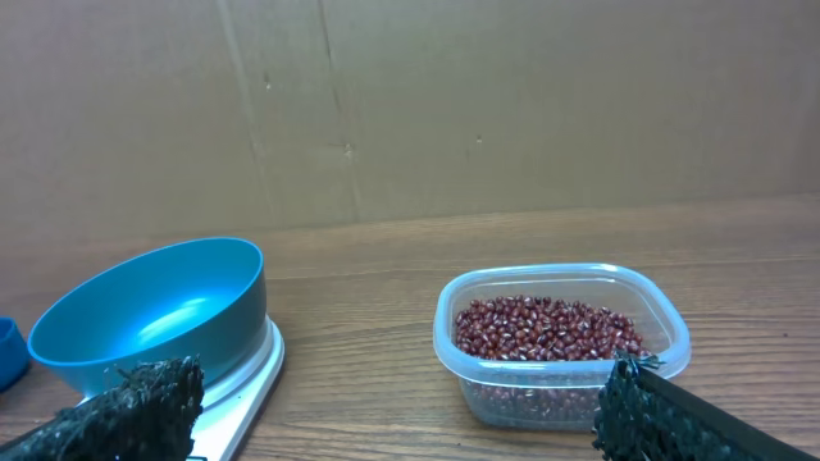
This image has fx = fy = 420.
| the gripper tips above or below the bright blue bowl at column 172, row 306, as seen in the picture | below |
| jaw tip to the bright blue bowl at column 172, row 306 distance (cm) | 38.0 |
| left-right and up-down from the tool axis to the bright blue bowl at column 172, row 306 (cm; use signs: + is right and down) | (-22.7, 16.3) |
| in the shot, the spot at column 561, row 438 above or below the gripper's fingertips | below |
